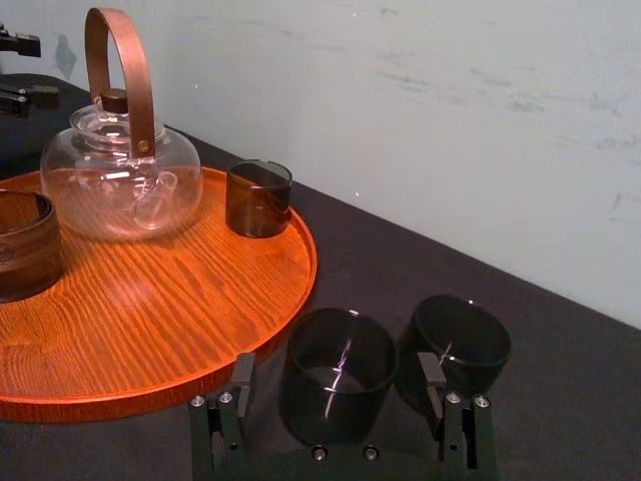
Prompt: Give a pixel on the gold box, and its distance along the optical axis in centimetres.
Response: There isn't a gold box in this view.

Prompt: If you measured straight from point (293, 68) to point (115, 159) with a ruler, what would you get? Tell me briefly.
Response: About 25.7 centimetres, straight-line.

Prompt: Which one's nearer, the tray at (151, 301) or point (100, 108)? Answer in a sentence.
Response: That would be the tray at (151, 301).

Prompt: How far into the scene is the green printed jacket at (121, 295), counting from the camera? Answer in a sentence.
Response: The camera can't see the green printed jacket from here.

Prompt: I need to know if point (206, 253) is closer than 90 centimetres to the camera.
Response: yes

